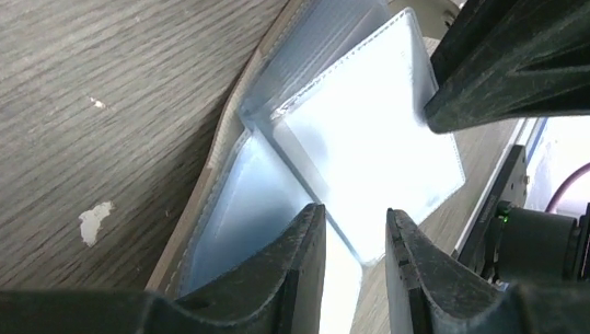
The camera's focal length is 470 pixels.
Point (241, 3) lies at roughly 0.141 metres from the camera.
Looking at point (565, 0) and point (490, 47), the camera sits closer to point (565, 0).
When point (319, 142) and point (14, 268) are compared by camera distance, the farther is point (319, 142).
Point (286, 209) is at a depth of 0.153 metres.
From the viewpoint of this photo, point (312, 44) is 0.149 metres away.
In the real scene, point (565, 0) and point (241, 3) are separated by 0.089 metres, point to point.
